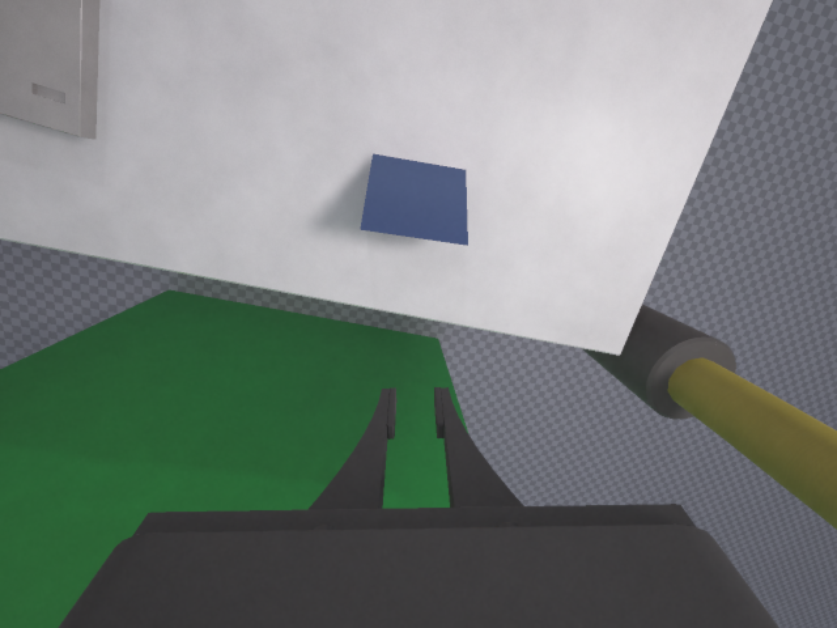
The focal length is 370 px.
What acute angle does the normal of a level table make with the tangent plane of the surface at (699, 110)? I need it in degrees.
90
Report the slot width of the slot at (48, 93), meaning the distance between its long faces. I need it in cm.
0.7
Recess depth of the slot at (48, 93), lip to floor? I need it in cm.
0.4
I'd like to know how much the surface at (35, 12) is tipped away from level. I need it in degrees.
0
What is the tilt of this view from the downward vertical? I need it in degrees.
20
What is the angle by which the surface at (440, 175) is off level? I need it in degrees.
49
